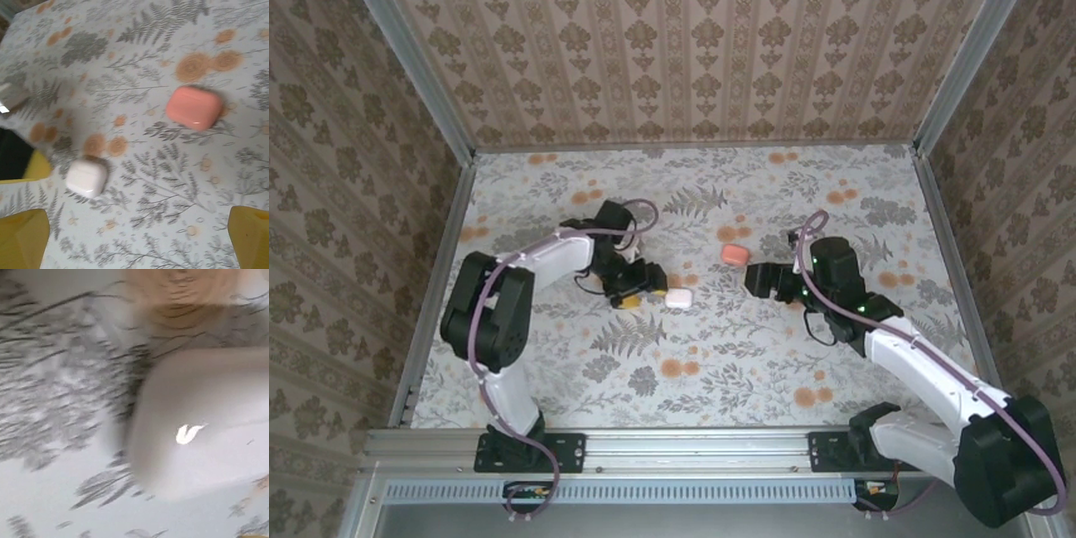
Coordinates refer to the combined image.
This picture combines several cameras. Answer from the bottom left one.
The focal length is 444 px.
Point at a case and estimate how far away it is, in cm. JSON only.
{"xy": [220, 419], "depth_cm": 11.1}
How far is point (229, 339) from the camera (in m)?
0.131
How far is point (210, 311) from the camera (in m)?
0.122
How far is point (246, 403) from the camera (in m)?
0.113
